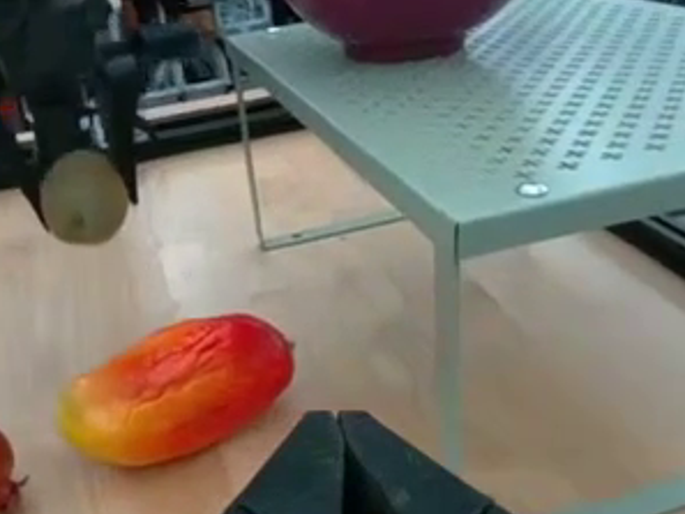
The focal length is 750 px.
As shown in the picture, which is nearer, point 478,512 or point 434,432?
point 478,512

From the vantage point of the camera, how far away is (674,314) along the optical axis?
1.490 ft

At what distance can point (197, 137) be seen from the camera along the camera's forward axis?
77.0 centimetres

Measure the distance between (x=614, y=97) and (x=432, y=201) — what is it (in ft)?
0.400

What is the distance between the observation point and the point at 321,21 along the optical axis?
377 mm

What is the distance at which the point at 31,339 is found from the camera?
46.7cm

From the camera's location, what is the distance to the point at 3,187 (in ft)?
2.345

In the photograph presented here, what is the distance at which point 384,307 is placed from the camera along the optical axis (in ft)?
1.572

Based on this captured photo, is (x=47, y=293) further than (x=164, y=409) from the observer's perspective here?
Yes

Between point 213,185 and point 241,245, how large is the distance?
13.1cm

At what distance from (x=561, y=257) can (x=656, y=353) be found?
117 millimetres

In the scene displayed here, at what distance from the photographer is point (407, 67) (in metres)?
0.384

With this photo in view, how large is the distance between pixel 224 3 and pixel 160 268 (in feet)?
6.380

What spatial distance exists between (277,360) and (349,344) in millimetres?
81

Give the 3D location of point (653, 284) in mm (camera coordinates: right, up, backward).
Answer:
(192, -19, -484)

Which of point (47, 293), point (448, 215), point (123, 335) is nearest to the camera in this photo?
point (448, 215)

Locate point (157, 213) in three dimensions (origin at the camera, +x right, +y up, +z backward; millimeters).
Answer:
(-162, 38, -638)

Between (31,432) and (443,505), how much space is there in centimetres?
36.8

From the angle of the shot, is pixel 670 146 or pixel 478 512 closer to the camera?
pixel 478 512

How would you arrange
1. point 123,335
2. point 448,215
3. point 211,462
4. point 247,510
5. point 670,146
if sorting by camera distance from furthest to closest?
point 123,335
point 211,462
point 670,146
point 448,215
point 247,510

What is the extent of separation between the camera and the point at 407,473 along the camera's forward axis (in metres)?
0.081

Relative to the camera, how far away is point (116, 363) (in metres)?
0.356

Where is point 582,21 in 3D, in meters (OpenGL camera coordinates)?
(0.130, 0.129, -0.435)
